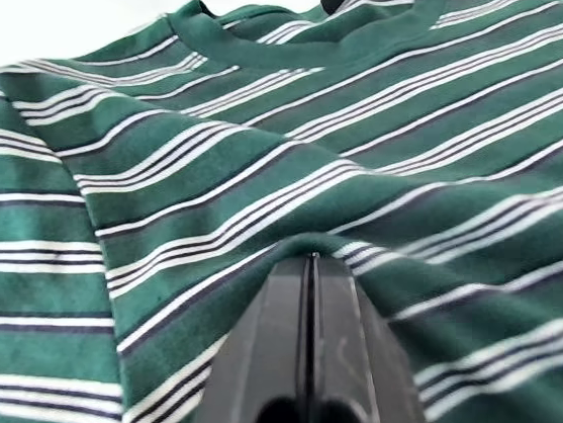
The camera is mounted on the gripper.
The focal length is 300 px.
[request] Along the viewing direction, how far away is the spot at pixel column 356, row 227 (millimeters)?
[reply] 92 mm
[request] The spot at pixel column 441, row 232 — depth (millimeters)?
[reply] 86 mm
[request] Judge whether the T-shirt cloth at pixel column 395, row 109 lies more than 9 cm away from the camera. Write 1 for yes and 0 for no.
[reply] 1
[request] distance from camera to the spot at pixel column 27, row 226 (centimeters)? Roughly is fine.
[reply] 10 cm
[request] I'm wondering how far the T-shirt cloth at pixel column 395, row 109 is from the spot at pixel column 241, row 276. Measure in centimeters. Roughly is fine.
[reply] 10 cm
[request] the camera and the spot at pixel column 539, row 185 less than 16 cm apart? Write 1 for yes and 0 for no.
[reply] 1
